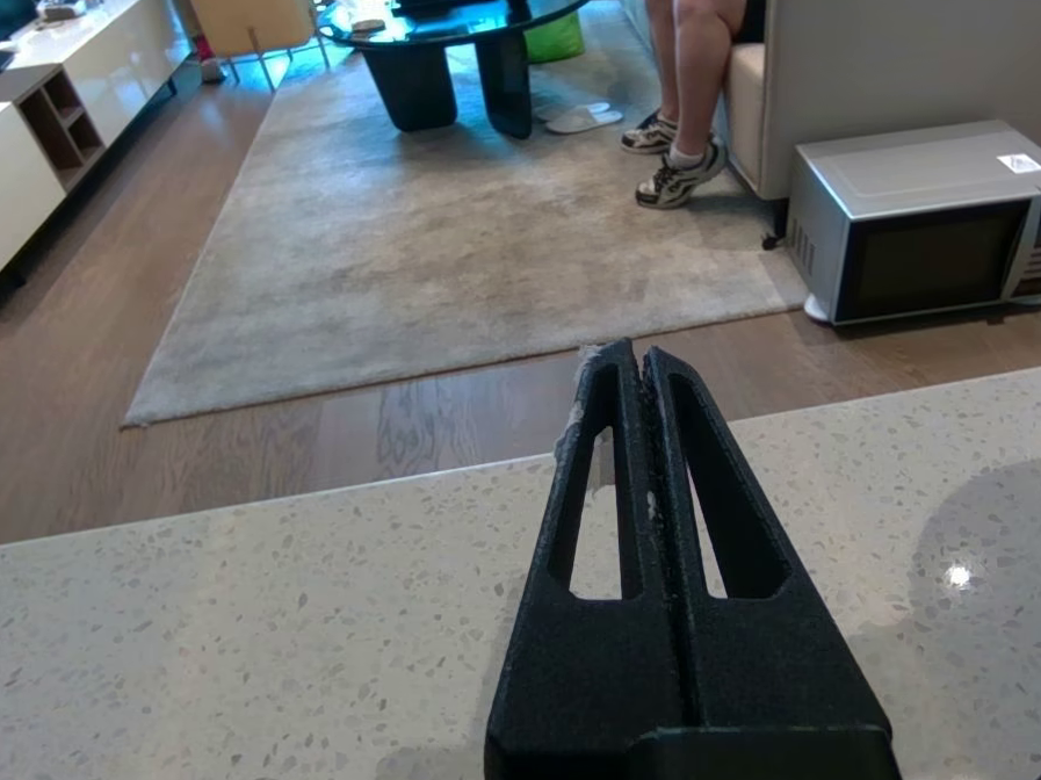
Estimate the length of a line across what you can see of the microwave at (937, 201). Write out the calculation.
Real size ≈ 42.0 cm
Endpoints: (928, 129), (951, 308)
Size in pixels = √((951 − 928)² + (308 − 129)²) = 180 px
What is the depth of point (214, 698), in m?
0.218
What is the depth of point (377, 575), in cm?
24.6
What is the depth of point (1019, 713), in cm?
19.0
